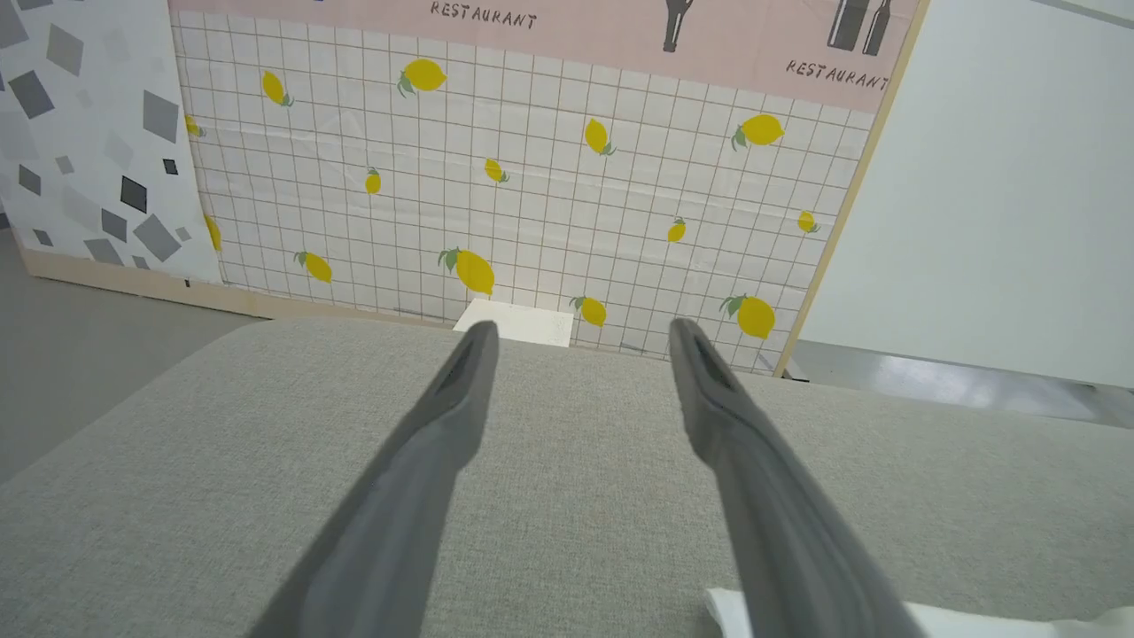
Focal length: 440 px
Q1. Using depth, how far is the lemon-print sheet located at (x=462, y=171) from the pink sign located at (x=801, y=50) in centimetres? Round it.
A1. 60 cm

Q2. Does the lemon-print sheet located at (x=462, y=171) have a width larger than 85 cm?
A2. No

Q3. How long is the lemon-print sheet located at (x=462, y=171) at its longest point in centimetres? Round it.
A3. 121 cm

